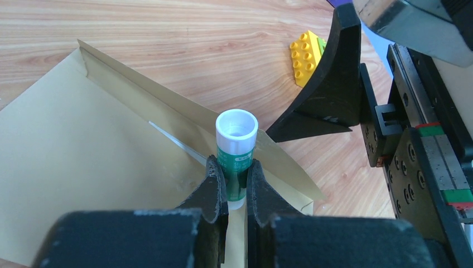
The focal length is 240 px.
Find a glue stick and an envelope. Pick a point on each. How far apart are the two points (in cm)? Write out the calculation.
Glue stick: at (235, 123), depth ≈ 11.5 cm
Envelope: at (89, 159), depth ≈ 13.0 cm
Gap in the image plane ≈ 8.2 cm
Depth gap = 13.0 - 11.5 = 1.5 cm
Distance = √(gap in the image plane² + depth gap²) = √(8.2² + 1.5²) = 8.3 cm
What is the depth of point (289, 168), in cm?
20.0
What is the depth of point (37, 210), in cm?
11.0
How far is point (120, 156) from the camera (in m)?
0.14
